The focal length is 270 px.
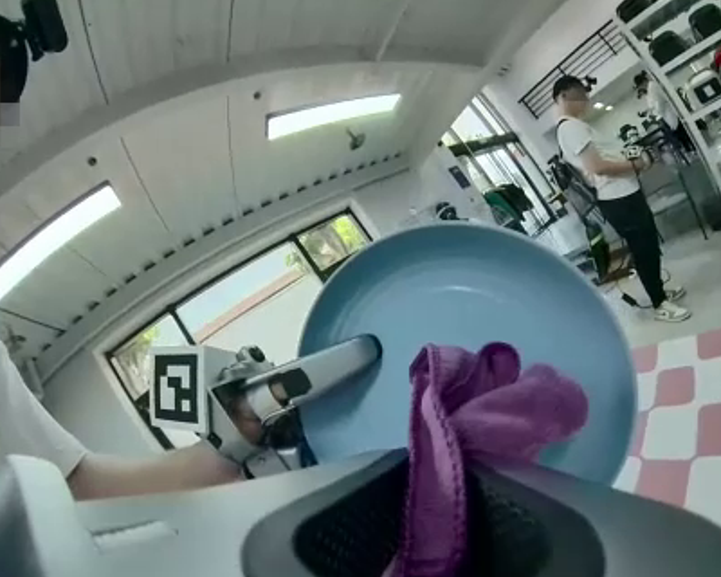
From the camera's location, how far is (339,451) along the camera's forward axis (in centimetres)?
20.3

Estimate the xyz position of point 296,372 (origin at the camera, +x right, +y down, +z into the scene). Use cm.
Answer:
(-5.0, 6.2, 20.5)

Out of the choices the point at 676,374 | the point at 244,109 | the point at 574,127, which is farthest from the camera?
the point at 244,109

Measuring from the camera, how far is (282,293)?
3.46 m

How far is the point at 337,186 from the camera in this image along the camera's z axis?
3721 millimetres

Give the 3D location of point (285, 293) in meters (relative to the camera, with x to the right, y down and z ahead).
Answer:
(-0.931, 0.049, 3.473)

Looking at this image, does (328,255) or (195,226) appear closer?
(195,226)

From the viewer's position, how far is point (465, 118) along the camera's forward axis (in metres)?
5.52

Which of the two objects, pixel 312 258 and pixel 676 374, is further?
pixel 312 258

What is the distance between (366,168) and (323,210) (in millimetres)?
957

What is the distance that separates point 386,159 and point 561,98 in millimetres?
3118

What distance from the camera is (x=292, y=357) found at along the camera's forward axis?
3226 mm

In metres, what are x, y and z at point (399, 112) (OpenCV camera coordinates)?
(0.381, -2.170, 3.095)

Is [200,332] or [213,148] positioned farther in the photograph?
[200,332]

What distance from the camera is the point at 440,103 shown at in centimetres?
313.1

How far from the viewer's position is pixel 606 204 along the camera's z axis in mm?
1145

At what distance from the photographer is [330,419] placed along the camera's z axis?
8.50 inches

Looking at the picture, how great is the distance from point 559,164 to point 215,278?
11.713 feet

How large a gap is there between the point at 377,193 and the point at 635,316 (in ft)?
11.43

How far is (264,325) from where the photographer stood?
3.28 metres

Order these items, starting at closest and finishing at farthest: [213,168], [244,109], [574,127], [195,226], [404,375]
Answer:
[404,375] < [574,127] < [244,109] < [213,168] < [195,226]

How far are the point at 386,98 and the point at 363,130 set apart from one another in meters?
1.05

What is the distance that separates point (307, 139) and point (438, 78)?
65.63 inches
